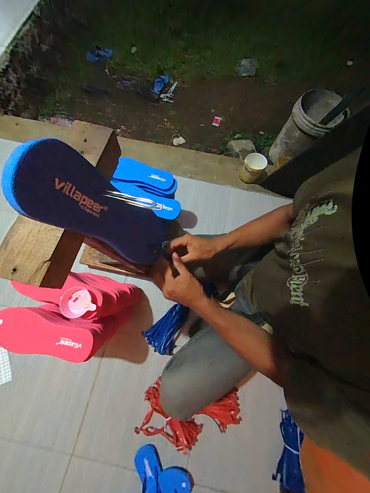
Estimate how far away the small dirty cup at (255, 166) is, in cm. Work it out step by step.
Endpoints: (259, 153), (248, 184)
Physical span: about 19.8 cm
Span in pixels = sqrt((259 - 248)^2 + (184 - 153)^2) = 33 px
Focal length: about 160 px
Distance = focal length * physical span / span in pixels = 160 * 19.8 / 33 = 96.0 cm
